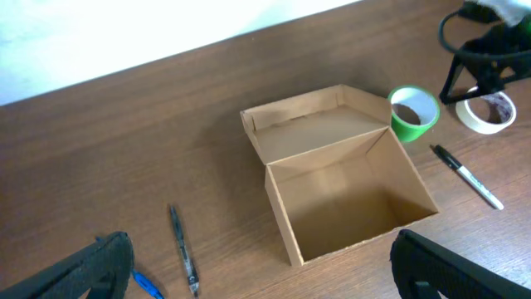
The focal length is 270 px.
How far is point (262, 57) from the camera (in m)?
0.569
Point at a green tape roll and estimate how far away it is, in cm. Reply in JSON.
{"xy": [411, 100], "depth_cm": 50.2}
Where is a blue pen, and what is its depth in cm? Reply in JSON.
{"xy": [146, 285], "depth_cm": 38.6}
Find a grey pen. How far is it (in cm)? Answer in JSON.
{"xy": [441, 153], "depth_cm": 47.3}
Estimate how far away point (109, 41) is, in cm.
49.1
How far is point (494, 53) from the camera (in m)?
0.314
